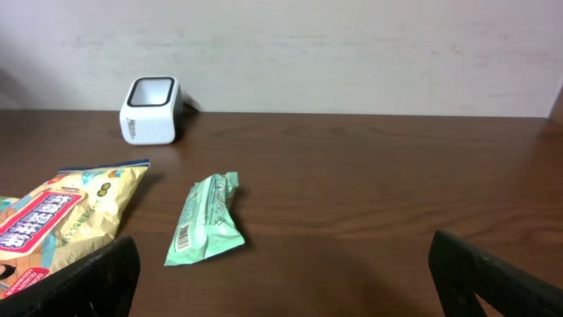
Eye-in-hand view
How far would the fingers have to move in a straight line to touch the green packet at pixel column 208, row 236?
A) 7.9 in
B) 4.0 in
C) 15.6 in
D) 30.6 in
A) 7.9 in
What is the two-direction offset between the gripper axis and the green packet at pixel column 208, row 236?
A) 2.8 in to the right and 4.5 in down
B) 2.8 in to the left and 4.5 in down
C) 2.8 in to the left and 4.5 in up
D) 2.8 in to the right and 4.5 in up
B) 2.8 in to the left and 4.5 in down
